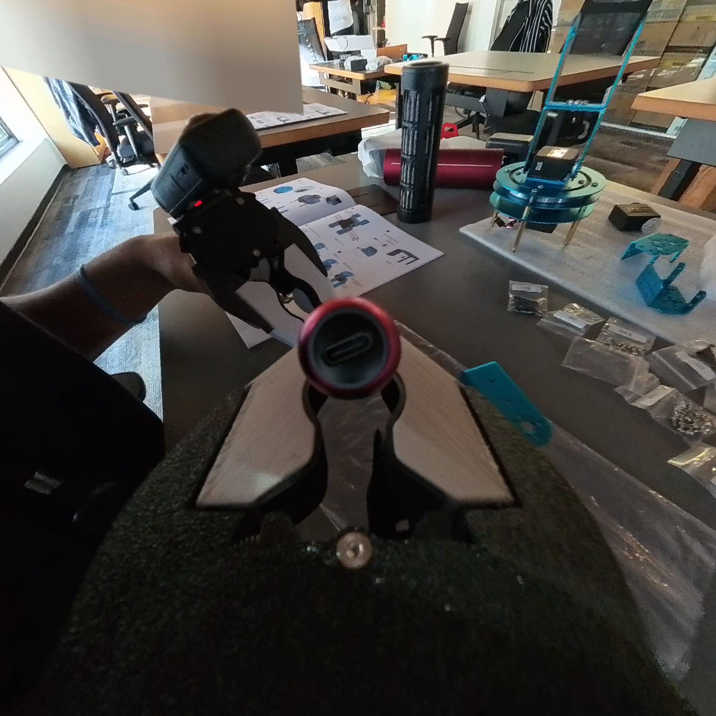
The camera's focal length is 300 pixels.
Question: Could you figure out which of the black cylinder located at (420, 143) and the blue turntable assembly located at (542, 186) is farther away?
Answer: The black cylinder

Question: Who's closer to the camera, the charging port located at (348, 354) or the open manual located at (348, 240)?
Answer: The charging port

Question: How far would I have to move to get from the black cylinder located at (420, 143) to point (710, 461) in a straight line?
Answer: 43.8 centimeters

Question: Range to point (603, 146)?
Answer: 284.0 centimeters

